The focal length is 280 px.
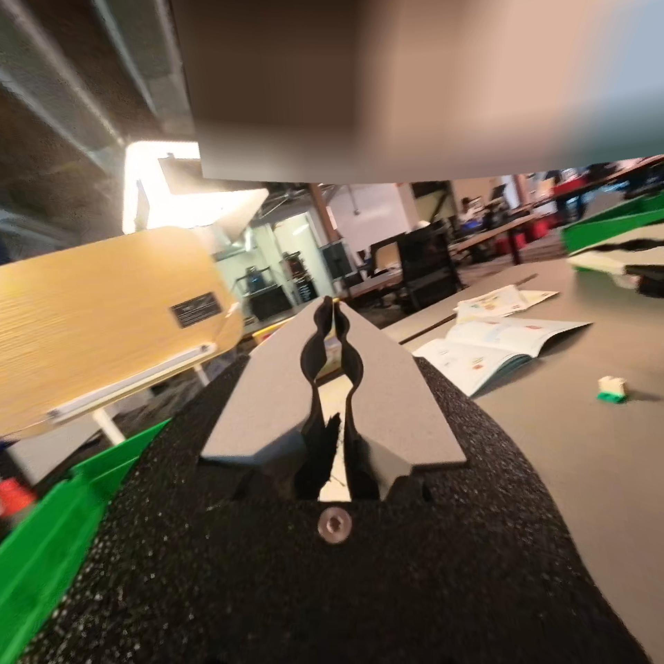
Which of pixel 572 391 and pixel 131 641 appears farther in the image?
pixel 572 391

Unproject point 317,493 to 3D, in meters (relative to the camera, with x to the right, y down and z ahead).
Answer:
(-0.015, 0.164, 0.283)

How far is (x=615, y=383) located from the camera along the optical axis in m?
0.258

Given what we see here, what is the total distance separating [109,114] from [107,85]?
1.036 feet

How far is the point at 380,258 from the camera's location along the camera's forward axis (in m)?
2.873

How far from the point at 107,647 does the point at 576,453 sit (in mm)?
300

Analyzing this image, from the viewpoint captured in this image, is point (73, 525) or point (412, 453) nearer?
point (412, 453)

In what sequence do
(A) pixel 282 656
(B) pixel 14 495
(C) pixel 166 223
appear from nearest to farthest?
(A) pixel 282 656 → (C) pixel 166 223 → (B) pixel 14 495

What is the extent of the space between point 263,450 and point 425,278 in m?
2.466

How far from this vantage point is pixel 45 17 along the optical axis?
1.915 metres

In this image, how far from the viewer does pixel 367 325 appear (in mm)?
112

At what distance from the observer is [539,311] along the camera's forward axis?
0.506 metres

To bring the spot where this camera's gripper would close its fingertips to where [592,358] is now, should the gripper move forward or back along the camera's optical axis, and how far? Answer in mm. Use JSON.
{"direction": "forward", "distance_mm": 175}

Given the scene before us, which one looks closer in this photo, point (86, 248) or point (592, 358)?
point (592, 358)

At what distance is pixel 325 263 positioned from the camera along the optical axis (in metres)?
2.351

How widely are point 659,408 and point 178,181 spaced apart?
638 mm

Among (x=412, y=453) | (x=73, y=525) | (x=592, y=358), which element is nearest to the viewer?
(x=412, y=453)

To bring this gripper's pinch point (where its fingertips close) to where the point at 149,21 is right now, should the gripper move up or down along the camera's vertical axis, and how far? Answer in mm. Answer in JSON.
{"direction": "up", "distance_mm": 2031}

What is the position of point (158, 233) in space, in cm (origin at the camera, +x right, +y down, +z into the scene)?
(-28.8, -16.4, 46.4)

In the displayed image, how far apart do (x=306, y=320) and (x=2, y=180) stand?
4.891 meters

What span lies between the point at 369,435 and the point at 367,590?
0.031 metres

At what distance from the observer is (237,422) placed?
7.3 cm

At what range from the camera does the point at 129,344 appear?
411mm

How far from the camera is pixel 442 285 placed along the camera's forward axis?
2400 mm

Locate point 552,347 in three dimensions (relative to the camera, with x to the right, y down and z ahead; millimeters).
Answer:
(303, 21, 383)

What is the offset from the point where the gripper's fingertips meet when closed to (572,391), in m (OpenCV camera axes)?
(0.250, 0.077, 0.138)

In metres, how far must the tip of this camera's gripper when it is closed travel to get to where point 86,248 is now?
0.474
